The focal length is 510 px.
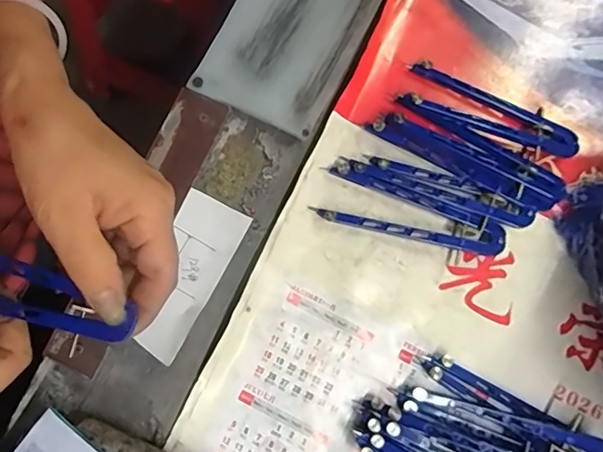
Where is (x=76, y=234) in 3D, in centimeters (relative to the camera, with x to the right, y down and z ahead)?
(-10.2, 0.4, 21.8)

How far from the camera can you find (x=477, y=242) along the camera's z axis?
37.1 cm

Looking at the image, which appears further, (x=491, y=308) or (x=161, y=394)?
(x=491, y=308)

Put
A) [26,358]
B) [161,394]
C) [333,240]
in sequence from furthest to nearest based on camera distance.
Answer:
[333,240], [161,394], [26,358]

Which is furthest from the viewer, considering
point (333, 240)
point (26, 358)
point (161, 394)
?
point (333, 240)

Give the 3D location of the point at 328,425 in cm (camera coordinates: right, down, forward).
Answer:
(1.4, 12.7, 34.4)

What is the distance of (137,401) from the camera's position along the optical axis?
0.325 metres

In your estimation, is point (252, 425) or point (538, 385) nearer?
point (252, 425)

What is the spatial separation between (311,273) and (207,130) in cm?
12.2

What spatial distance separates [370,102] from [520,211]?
4.79 inches

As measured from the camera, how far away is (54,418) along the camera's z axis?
278 millimetres

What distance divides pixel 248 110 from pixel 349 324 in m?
0.161

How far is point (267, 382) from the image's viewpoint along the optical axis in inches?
13.38

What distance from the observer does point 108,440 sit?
296mm

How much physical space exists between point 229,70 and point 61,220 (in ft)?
0.607

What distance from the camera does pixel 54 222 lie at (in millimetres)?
215

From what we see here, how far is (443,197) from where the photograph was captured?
0.371m

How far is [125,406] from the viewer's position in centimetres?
32.2

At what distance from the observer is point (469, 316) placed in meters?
0.373

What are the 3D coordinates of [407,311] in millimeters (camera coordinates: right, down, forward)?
(67, 57, 366)

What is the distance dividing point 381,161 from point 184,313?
16.9 cm

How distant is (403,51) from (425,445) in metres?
0.264

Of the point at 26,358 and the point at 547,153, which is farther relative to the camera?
the point at 547,153
